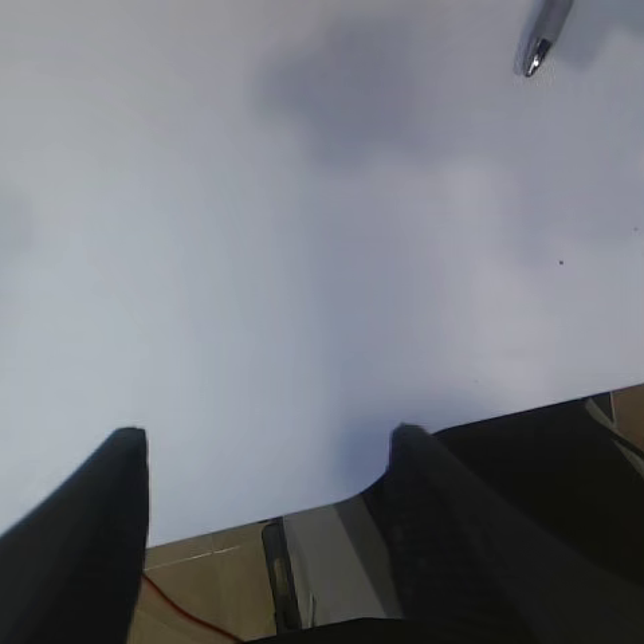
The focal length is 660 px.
To grasp the pen located at x=552, y=19, the jaws have to slide right.
In the pointing direction, the distance still to close between the jaws and the pen located at x=552, y=19 is 9 inches.
To line the gripper up with the pen located at x=552, y=19 in its own frame, it must move 3 inches up.
